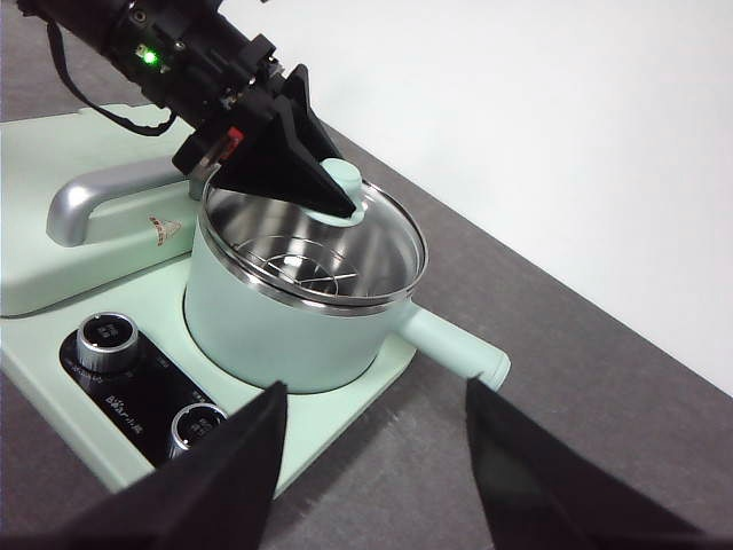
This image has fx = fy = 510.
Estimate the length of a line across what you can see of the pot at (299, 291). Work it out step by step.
Real size ≈ 15.3 cm
Edge pixels: (343, 161), (347, 382)
Size in pixels = √((347 - 343)² + (382 - 161)²) = 221 px
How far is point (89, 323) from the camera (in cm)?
31.2
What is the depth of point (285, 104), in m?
0.30
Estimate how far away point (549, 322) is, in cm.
62.5
